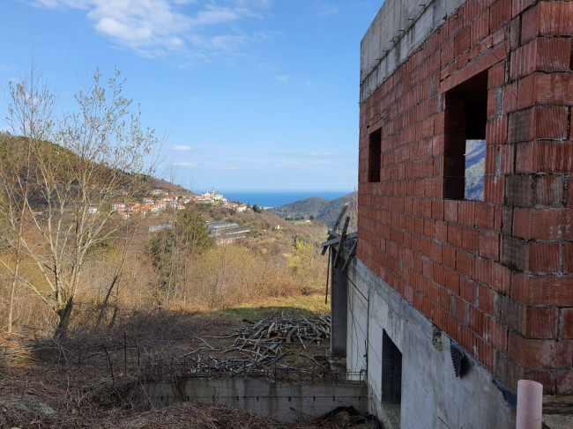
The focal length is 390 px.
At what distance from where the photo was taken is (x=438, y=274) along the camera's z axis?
372cm

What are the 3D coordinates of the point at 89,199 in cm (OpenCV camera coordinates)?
(-700, -53, 1386)

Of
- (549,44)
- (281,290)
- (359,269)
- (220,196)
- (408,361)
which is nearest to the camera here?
(549,44)

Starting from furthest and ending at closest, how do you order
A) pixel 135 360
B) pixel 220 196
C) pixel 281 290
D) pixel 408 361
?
pixel 220 196, pixel 281 290, pixel 135 360, pixel 408 361

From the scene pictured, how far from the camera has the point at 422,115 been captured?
4.19m

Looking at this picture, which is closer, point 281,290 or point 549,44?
point 549,44

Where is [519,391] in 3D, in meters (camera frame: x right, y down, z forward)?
(1.03, 0.78, 1.72)

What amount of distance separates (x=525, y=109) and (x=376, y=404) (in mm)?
5224

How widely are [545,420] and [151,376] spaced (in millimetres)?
7196

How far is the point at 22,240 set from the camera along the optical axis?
12.2 m

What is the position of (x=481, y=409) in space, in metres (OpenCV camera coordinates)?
(1.42, 1.42, 2.84)

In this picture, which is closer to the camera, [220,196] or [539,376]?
[539,376]

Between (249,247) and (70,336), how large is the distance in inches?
982

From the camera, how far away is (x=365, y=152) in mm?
7070

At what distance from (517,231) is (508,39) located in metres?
1.31

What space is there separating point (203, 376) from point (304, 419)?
2.08 metres

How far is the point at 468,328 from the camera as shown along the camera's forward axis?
3.11 metres

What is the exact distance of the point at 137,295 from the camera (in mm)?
18875

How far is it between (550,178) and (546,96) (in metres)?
0.49

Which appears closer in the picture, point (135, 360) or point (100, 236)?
point (135, 360)

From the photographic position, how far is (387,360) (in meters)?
5.78

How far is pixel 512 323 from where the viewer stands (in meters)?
2.51

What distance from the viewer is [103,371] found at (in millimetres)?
8820
